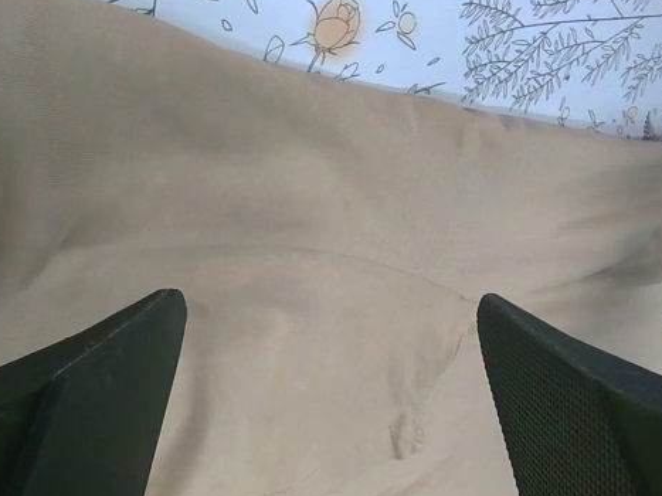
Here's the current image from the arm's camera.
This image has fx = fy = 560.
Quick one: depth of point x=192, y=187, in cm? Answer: 18.5
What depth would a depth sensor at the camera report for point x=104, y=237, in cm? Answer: 17.7
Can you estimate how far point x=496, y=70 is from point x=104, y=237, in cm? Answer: 16.8
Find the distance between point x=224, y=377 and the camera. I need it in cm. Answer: 22.3
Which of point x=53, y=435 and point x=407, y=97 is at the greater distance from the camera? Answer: point x=407, y=97
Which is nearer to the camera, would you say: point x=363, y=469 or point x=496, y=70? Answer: point x=496, y=70
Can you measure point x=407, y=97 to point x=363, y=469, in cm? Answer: 20.5
